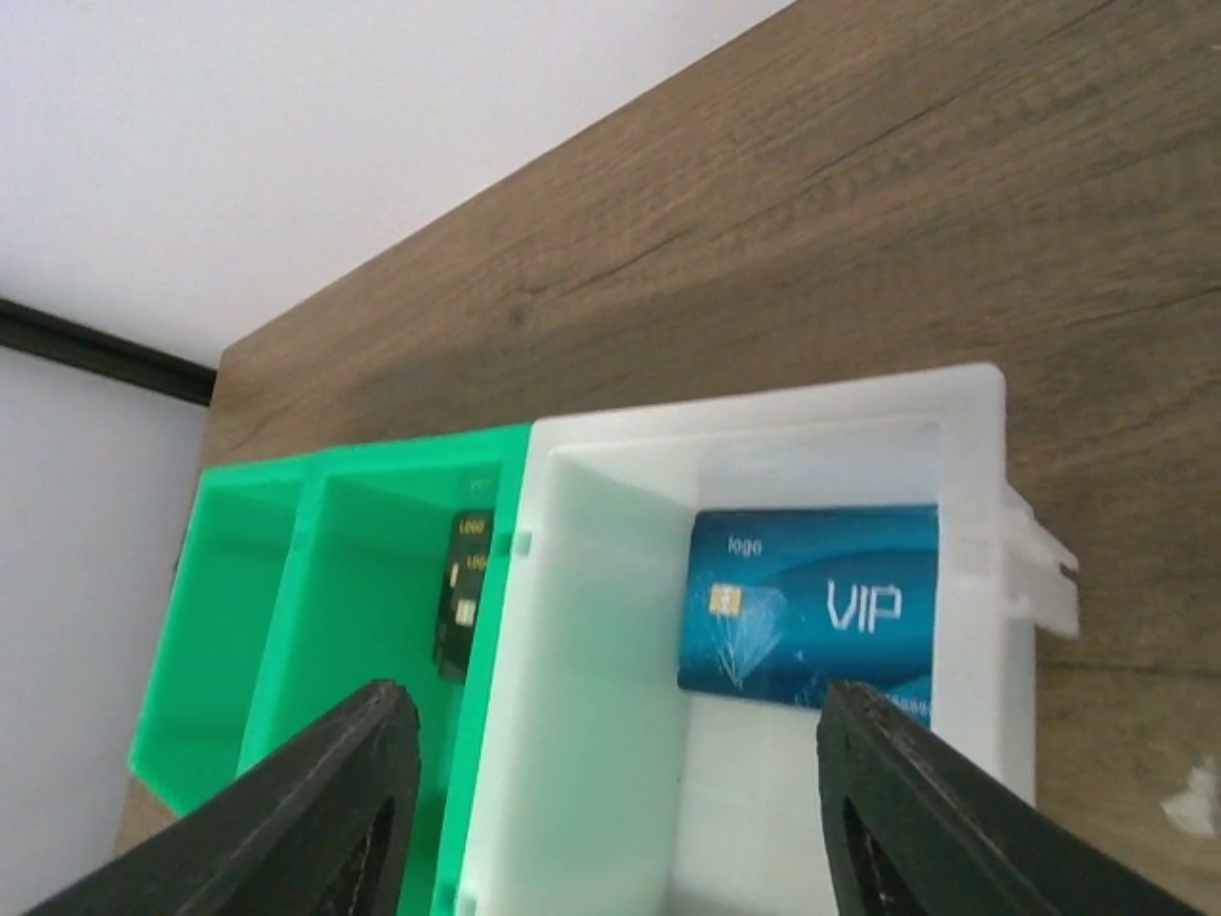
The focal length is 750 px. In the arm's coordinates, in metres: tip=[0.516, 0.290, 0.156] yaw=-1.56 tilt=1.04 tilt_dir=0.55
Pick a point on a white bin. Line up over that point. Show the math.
White bin: at (973, 411)
Going straight down, the gripper lands at: (967, 750)
Gap right in the image ~ 0.035 m
Gap up in the image ~ 0.055 m
Image right, in the arm's axes = (cos(yaw), sin(yaw)) = (cos(-1.56), sin(-1.56)) = (0.011, -1.000)
Image up, in the arm's axes = (-sin(yaw), cos(yaw)) = (1.000, 0.011)
Move = gap right * image right + gap up * image up = 0.035 * (0.011, -1.000) + 0.055 * (1.000, 0.011) = (0.055, -0.034) m
New position = tip + move = (0.516, 0.290) + (0.055, -0.034) = (0.571, 0.256) m
Distance to move = sqrt(0.055**2 + (-0.034)**2) = 0.065 m
Lined up before the move (within 0.02 m)? 0.065 >= 0.02, so no
